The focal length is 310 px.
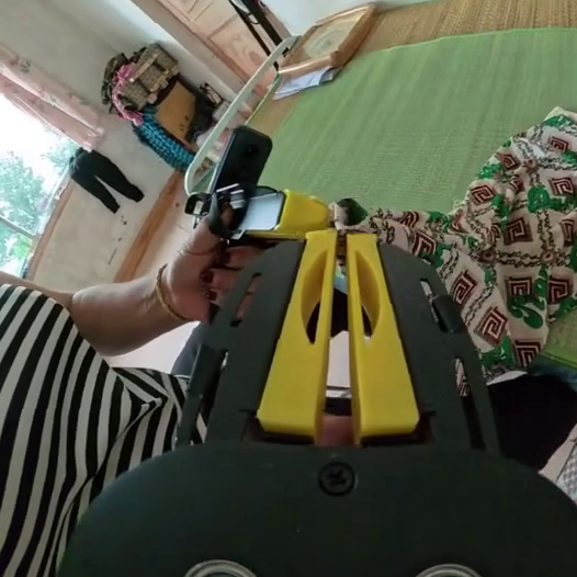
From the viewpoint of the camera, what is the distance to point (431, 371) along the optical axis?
68 mm

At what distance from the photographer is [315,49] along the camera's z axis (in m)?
0.93

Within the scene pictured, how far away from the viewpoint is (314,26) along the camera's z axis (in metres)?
1.02

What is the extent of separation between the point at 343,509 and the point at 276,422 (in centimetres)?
2.4

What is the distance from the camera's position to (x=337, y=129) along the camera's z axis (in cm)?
74.6

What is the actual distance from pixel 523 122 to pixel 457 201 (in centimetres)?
20.6

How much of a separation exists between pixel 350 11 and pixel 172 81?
74.34 inches

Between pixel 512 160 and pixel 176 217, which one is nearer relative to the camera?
pixel 512 160

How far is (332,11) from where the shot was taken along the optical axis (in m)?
0.94

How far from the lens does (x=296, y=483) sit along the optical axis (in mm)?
50

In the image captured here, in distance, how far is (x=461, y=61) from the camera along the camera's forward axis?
0.52m

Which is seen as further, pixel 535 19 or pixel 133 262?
pixel 133 262

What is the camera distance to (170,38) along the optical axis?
175.1 centimetres

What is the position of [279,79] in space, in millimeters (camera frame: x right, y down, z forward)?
(-65, -842, 1077)

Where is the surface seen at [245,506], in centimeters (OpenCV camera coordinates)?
(-0.9, 3.8, 4.7)

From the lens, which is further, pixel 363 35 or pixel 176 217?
pixel 176 217

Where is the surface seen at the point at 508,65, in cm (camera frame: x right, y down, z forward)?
(45.8, -46.6, 42.7)

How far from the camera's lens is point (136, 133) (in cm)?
277.6

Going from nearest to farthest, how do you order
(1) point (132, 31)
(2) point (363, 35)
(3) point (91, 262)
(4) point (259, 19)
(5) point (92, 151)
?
(2) point (363, 35)
(4) point (259, 19)
(1) point (132, 31)
(5) point (92, 151)
(3) point (91, 262)

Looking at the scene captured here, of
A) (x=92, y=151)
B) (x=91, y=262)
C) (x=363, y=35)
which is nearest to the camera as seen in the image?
(x=363, y=35)

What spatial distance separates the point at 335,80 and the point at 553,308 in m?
0.92

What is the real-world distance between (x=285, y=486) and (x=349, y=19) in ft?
4.38

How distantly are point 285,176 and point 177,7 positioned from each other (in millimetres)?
1843
